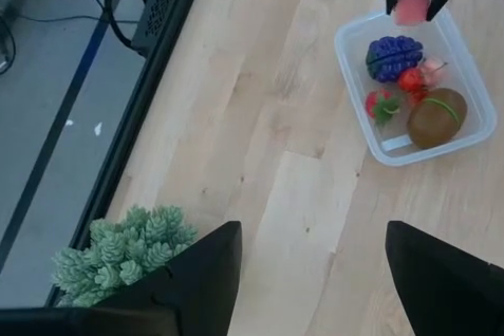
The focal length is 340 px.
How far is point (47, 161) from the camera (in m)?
1.58
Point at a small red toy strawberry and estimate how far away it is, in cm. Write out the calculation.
Pixel: (383, 104)
Opposite edges: (369, 93), (392, 116)
Size in pixels = sqrt((392 - 369)**2 + (116 - 93)**2) = 33 px
True size ~ 3.6 cm
Depth = focal length * true size / size in pixels = 340 * 3.6 / 33 = 37.1 cm
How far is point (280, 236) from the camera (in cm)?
39.4
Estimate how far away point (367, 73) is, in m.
0.41
